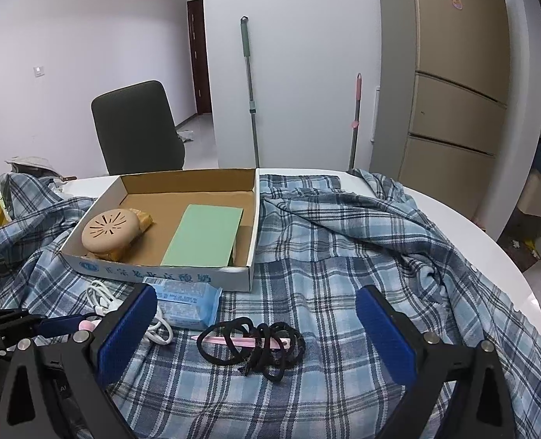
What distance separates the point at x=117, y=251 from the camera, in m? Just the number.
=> 0.247
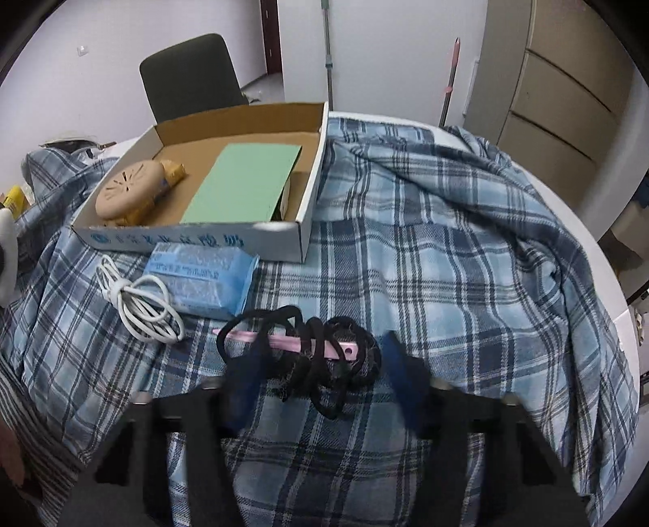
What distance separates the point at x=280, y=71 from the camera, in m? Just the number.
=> 2.949
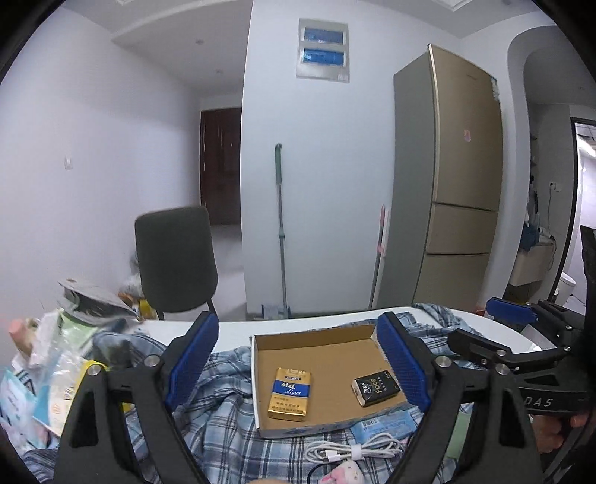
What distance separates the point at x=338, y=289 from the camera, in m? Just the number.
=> 1.595
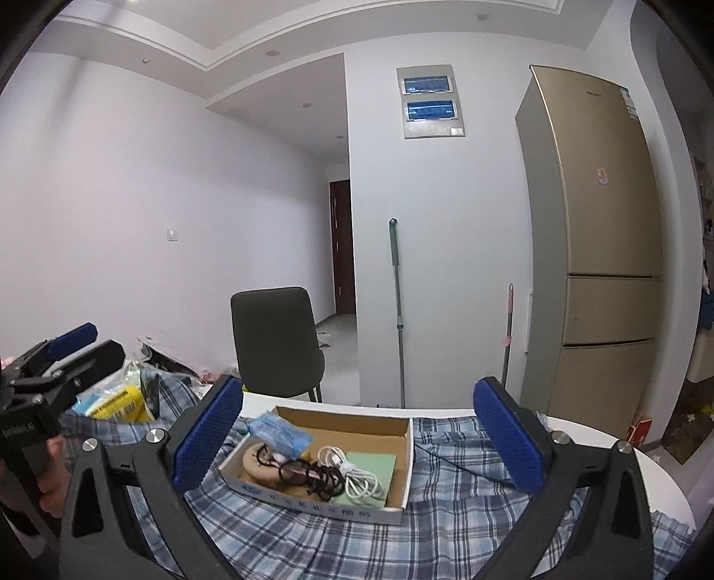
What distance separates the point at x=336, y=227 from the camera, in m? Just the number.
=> 4.308
